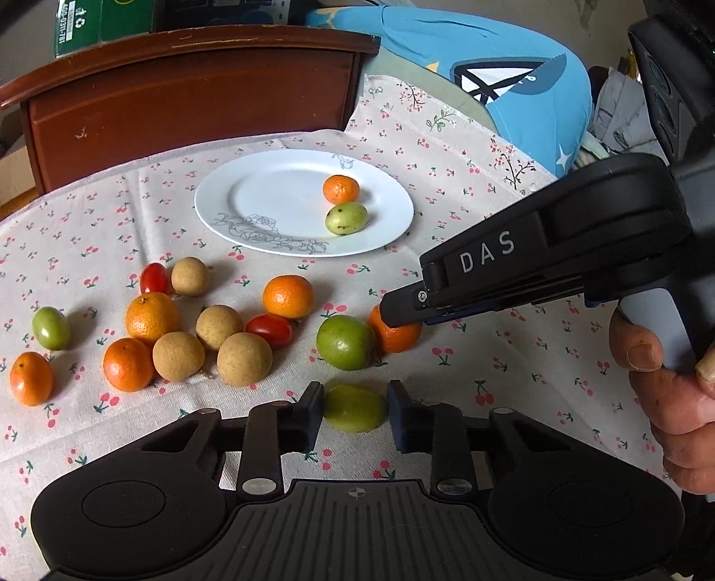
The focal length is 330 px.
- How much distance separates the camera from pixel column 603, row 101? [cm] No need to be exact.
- Along the camera's viewing axis, pixel column 603, row 101 is 113 cm out.
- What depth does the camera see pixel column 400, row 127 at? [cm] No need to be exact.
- Relative to the camera, pixel column 400, row 127 sits at a depth of 40 cm.
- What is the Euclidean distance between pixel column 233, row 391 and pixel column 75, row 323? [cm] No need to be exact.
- The 3D distance between pixel column 233, row 391 and pixel column 75, row 323 comes to 13 cm.
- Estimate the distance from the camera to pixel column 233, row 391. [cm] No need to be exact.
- The depth at pixel column 233, row 391 is 16 cm.
